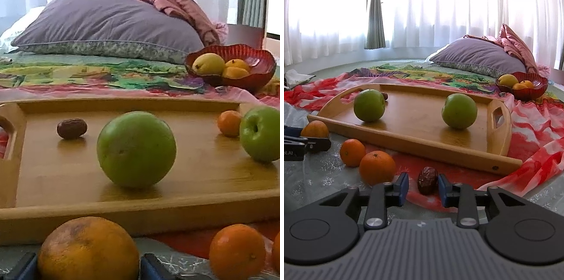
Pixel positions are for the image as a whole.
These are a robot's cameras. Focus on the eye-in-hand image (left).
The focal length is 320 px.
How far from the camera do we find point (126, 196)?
233mm

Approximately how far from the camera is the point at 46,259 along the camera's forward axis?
0.407ft

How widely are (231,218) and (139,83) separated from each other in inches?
17.36

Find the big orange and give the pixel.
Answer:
(88, 266)

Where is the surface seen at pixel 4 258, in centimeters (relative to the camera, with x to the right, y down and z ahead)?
(-7.9, 6.9, 16.2)

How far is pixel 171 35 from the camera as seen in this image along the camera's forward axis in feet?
3.276

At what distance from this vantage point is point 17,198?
215 millimetres

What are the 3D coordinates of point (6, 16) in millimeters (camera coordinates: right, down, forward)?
(-683, -687, 1492)

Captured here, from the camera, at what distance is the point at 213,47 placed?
79.3cm

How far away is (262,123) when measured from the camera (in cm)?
29.1

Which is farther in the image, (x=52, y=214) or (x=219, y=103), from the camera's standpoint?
(x=219, y=103)

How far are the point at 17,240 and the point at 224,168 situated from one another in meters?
0.199

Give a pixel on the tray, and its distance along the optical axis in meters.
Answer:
(178, 209), 0.195 meters

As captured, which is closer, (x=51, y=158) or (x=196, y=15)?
(x=51, y=158)

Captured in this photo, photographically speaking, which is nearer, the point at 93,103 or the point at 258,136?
the point at 258,136

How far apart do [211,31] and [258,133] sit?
93.7cm

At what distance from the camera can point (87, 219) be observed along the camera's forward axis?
140 millimetres

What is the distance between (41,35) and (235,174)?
929 millimetres

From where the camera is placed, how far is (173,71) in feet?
2.340
